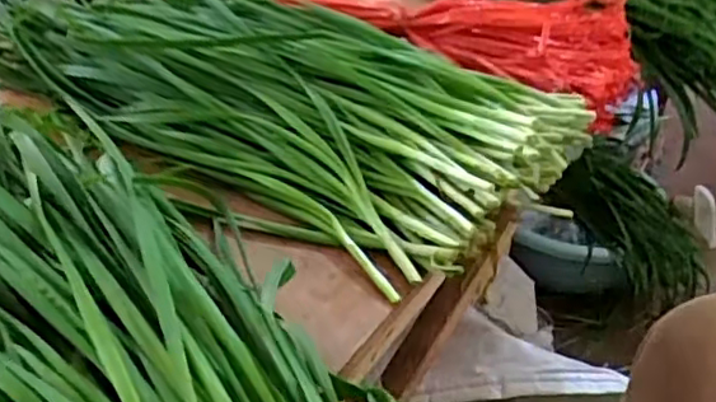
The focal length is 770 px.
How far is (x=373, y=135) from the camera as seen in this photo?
0.49 metres

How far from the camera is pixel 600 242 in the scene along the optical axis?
1.02 meters

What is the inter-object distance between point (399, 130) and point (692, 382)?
228 mm

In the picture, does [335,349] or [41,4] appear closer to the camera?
[335,349]

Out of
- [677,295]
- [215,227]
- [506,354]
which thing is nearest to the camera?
[215,227]

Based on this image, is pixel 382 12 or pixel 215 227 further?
pixel 382 12

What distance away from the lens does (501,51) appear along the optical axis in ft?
2.09

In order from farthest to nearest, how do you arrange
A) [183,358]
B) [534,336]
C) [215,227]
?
[534,336]
[215,227]
[183,358]

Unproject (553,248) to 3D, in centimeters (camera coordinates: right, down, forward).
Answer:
(25.9, 6.3, 100.8)

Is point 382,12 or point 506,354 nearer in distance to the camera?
point 506,354

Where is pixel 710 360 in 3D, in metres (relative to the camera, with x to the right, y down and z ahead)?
(0.202, 0.091, 0.434)

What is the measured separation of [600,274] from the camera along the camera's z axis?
3.349ft

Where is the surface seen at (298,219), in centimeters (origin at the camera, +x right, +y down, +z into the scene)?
(-3.7, 1.1, 48.0)

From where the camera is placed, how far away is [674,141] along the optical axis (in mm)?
1321

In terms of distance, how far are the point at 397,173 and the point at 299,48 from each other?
124 mm

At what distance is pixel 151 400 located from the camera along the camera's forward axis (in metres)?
0.31

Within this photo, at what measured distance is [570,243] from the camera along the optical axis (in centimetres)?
101.8

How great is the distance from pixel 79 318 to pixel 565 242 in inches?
31.20

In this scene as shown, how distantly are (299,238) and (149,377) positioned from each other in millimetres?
172

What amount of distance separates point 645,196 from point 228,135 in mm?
722

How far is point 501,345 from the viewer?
1.917ft

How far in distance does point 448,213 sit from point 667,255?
2.143 feet

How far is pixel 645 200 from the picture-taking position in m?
1.04
